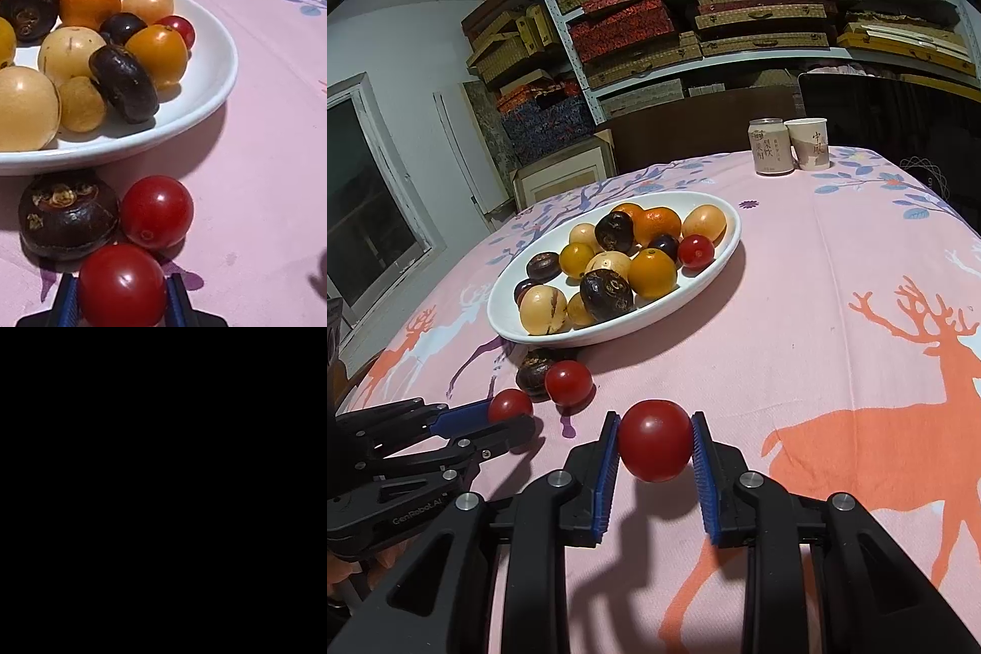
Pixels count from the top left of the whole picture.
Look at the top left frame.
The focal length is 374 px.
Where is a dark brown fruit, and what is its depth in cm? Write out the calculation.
Position in the image: (68, 214)
Edge pixels: (19, 223), (118, 211)
Size in the image = sqrt((118 - 19)^2 + (223 - 211)^2) = 100 px
Physical size: about 3.9 cm
Distance = focal length * physical size / size in the image = 374 * 3.9 / 100 = 14.6 cm
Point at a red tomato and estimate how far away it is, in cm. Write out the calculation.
Position in the image: (156, 212)
Edge pixels: (124, 195), (188, 230)
Size in the image = sqrt((188 - 124)^2 + (230 - 195)^2) = 73 px
Physical size: about 2.9 cm
Distance = focal length * physical size / size in the image = 374 * 2.9 / 73 = 14.9 cm
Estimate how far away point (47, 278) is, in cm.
14.4
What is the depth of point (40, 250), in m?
0.139
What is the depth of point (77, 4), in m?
0.232
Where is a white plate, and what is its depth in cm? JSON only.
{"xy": [204, 110], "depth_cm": 16.3}
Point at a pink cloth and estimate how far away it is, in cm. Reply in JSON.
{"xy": [295, 134], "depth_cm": 21.6}
